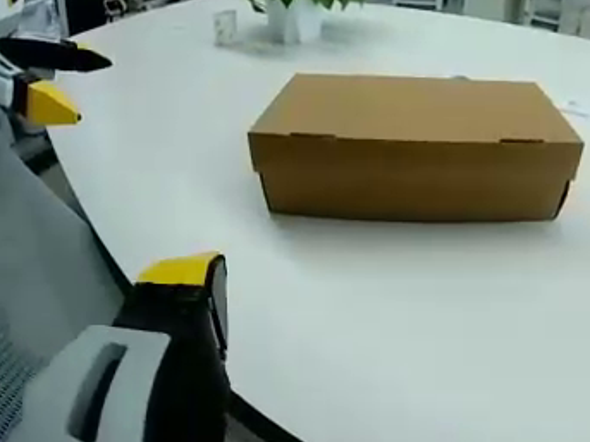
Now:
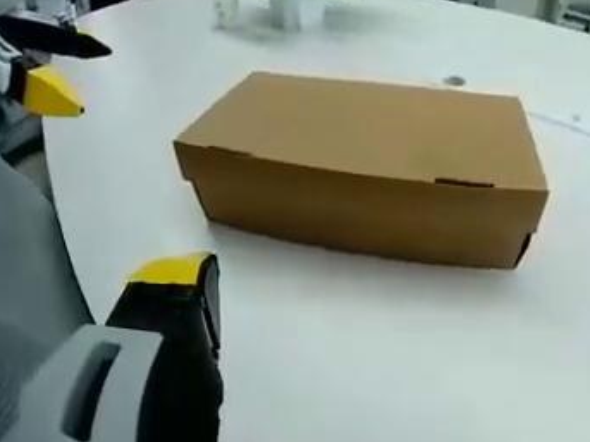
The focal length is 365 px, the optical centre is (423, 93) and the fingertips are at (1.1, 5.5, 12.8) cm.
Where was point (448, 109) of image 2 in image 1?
[483, 92]
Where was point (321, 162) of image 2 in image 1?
[396, 137]
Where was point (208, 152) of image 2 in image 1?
[289, 139]
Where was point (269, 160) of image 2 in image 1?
[352, 139]
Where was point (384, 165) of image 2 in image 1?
[447, 134]
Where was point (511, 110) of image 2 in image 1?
[534, 91]
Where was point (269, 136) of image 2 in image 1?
[342, 121]
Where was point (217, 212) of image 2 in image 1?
[280, 201]
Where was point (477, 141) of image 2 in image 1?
[516, 113]
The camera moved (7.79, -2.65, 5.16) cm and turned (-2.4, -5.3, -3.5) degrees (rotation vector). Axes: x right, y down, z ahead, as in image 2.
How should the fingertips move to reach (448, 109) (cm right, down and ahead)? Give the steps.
In image 1: (483, 92)
Lens distortion: small
With the camera's turn undone = (483, 92) rotated by (2.4, 5.3, 3.5) degrees = (519, 81)
Parallax in x = 519 - 448 = 71 px
Pixels from centre = 519 - 423 = 96 px
Depth = (focal length * move right - pixels from centre * move ahead) / parallax = (365 * 7.79 - 96 * 5.16) / 71 = (2843.35 - 495.36) / 71 = 2347.99 / 71 = 33.1 cm
Right of the camera = (x - centre x) * depth / focal length = (448 - 423) * 33.1 / 365 = 2.3 cm
Down from the camera = (y - centre y) * depth / focal length = (109 - 93) * 33.1 / 365 = 1.5 cm
Offset = (right, down, depth) - fingertips = (2.3, 1.5, 33.1) - (1.1, 5.5, 12.8) = (1.2, -4.0, 20.3) cm
Between the fingers? no
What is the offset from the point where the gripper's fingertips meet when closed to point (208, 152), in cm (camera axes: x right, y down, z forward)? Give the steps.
In image 1: (289, 139)
Lens distortion: too large to triangulate
Depth ≈ 24.7 cm
Right of the camera ≈ -16.8 cm
Down from the camera ≈ 4.6 cm
Offset = (right, down, depth) - fingertips = (-16.8, 4.6, 24.7) - (1.1, 5.5, 12.8) = (-17.9, -0.9, 11.9) cm
Between the fingers? no
